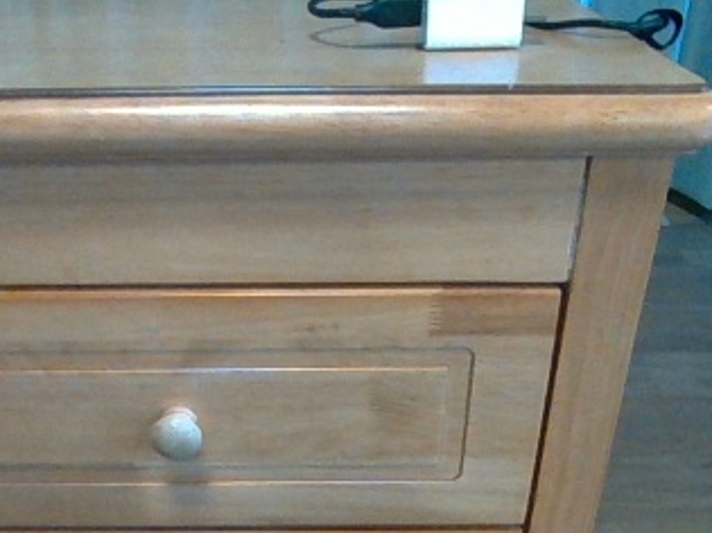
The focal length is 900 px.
Hey, which is nearer the camera, the spot at pixel (484, 179) or the spot at pixel (177, 504)?
spot at pixel (484, 179)
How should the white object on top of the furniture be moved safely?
Lift gently, without tugging the black cables.
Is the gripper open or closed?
No gripper is visible in this photo, so its state can't be told.
Which one is deeper in the image, the spot at pixel (211, 202) or the spot at pixel (132, 491)?
spot at pixel (132, 491)
How far from the camera would you say the spot at pixel (563, 249) is, in inches? A rough figure will do. Just the number.
16
Please tell me whether the spot at pixel (111, 93) or the drawer located at (16, 405) is farther from the camera.
drawer located at (16, 405)
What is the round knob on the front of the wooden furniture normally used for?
It is gripped and pulled to open the drawer.
